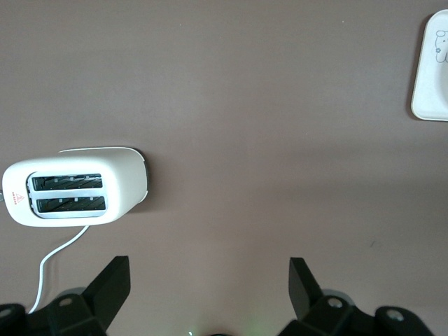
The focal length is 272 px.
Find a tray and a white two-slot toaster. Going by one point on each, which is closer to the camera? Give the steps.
Tray: at (430, 78), depth ≈ 58.2 cm
White two-slot toaster: at (77, 185), depth ≈ 51.9 cm
Comparison: 51.9 < 58.2
Closer to the camera: white two-slot toaster
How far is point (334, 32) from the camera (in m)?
0.57
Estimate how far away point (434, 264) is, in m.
0.66
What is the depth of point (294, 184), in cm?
63.7
